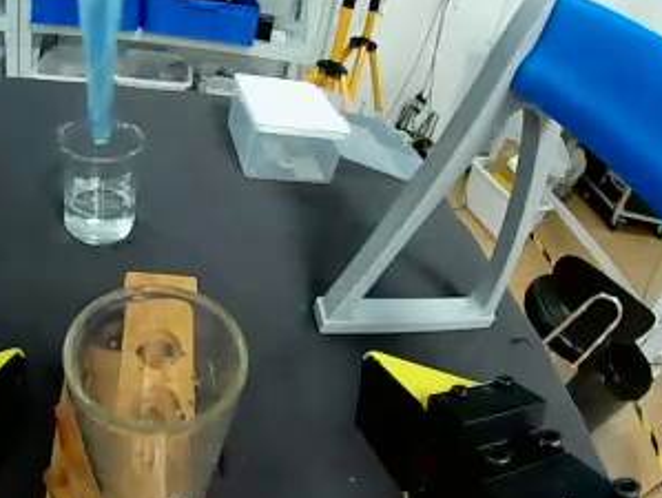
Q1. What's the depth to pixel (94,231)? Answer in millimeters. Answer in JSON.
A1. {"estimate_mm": 321}

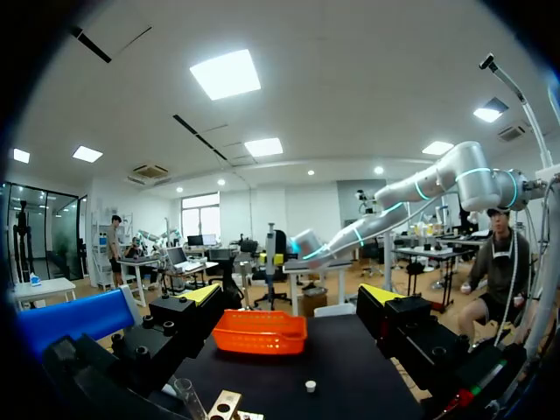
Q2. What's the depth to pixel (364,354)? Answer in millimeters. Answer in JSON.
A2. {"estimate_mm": 386}

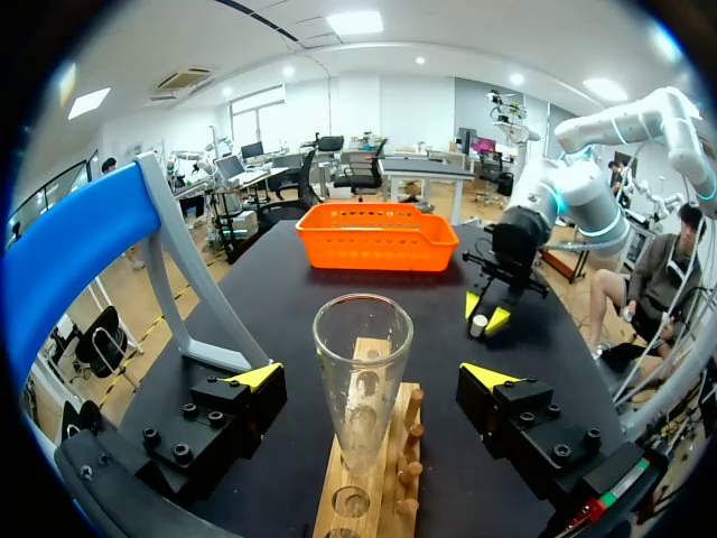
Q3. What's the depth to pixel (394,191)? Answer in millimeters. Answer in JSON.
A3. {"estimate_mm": 1744}

